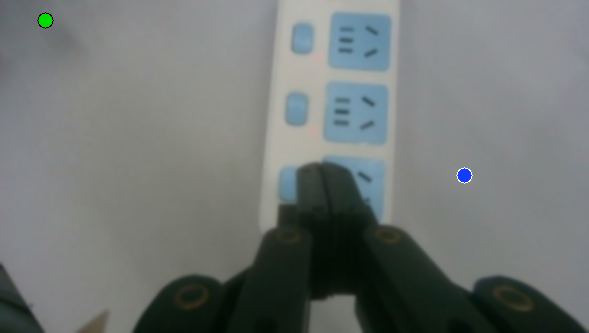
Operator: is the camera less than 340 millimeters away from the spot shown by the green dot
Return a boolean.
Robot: true
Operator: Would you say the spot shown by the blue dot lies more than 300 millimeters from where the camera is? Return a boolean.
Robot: false
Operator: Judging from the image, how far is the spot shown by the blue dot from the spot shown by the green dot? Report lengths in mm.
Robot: My estimate is 303 millimeters.
